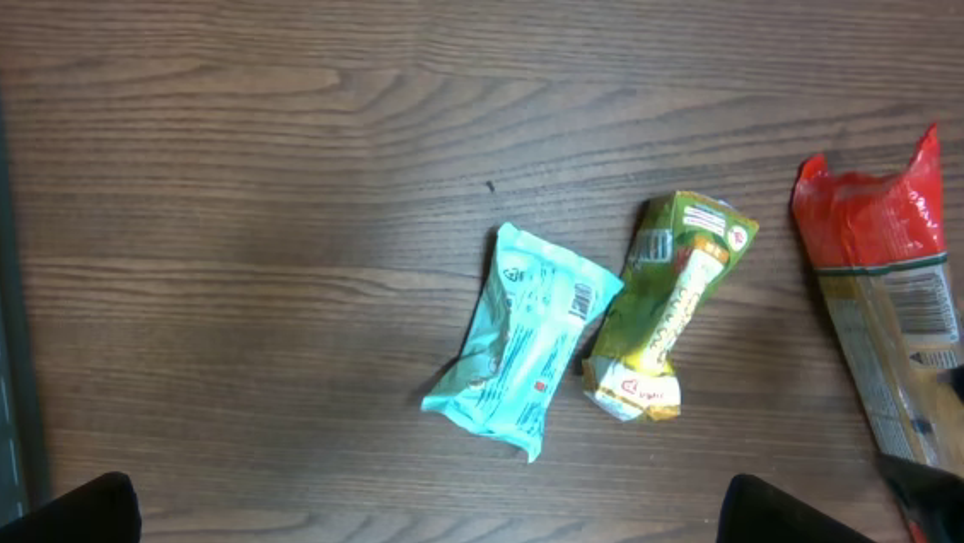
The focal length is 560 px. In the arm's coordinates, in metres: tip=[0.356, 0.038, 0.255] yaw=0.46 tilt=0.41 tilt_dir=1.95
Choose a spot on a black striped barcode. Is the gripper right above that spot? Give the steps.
Black striped barcode: pixel (920, 297)
Going straight down, the gripper lands at: (404, 340)
Offset right in the picture ≈ 0.291 m
Offset up in the picture ≈ 0.032 m
Picture right, in the arm's axes = (cos(yaw), sin(yaw)) = (cos(0.46), sin(0.46)) = (0.896, 0.444)
Picture up, in the arm's axes = (-sin(yaw), cos(yaw)) = (-0.444, 0.896)
Move = offset right × picture right + offset up × picture up = 0.291 × (0.896, 0.444) + 0.032 × (-0.444, 0.896) = (0.247, 0.158) m
Target = tip + move = (0.356, 0.038) + (0.247, 0.158) = (0.603, 0.196) m
Distance to move = √(0.247² + 0.158²) = 0.293 m
Lined up (within 0.02 m)? 0.293 ≥ 0.02, so no
